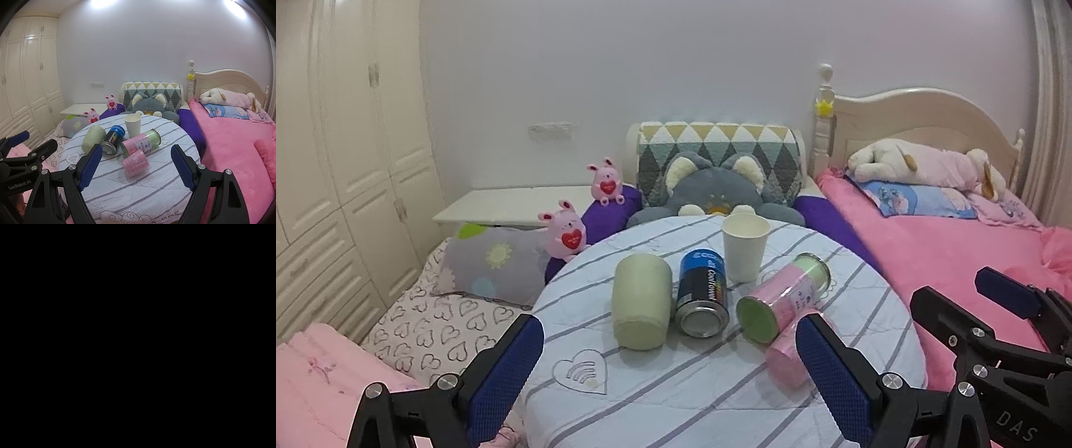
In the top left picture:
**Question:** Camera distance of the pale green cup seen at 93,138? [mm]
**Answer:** 360 millimetres

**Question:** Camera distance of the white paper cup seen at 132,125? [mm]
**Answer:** 415 millimetres

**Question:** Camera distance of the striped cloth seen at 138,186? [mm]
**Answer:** 246 millimetres

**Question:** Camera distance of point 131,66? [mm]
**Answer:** 1227 millimetres

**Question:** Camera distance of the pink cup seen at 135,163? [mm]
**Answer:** 265 millimetres

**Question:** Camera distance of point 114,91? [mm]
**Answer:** 1451 millimetres

